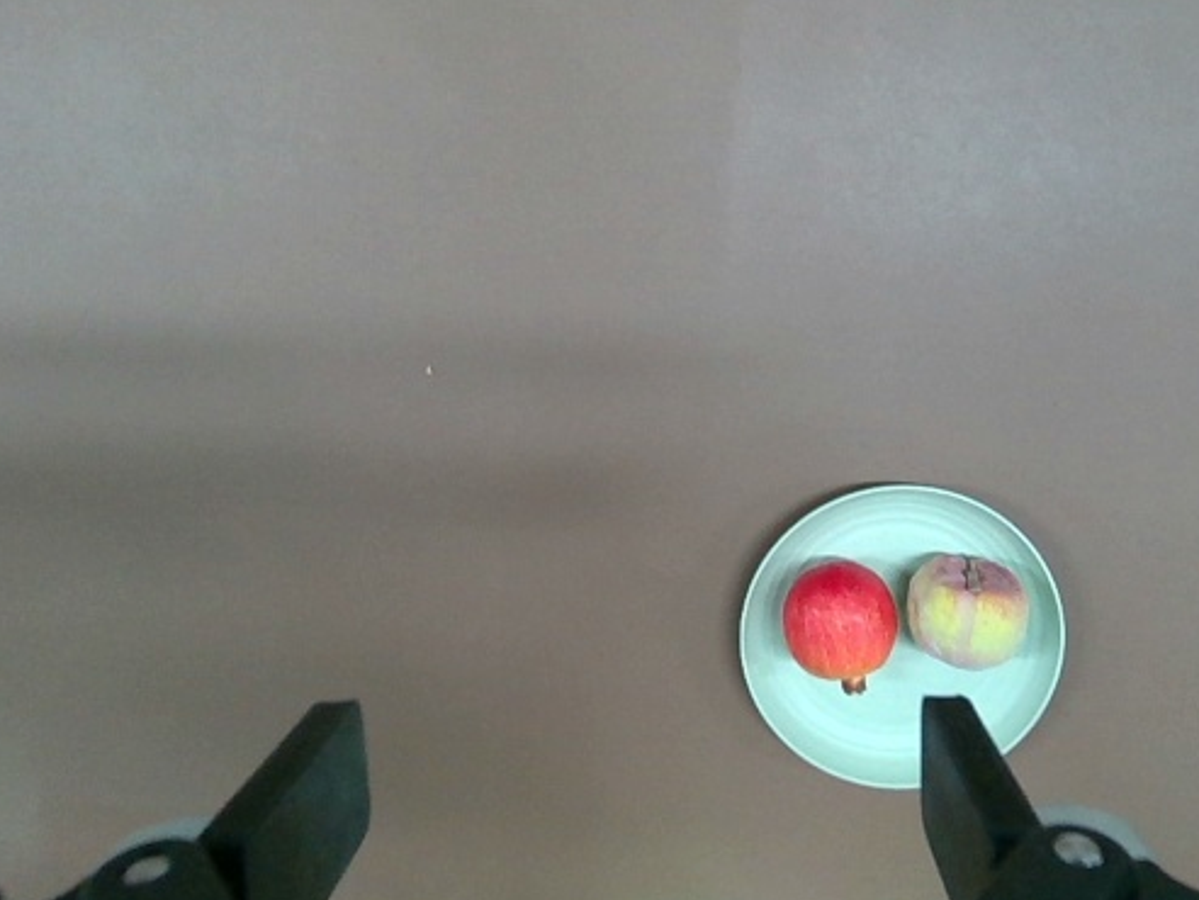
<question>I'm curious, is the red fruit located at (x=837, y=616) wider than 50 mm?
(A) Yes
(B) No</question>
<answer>A</answer>
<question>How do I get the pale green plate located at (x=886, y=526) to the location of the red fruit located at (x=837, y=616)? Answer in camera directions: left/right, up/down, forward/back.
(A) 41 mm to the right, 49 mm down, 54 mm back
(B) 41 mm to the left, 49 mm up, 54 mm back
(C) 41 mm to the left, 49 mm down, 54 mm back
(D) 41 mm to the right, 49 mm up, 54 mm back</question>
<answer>C</answer>
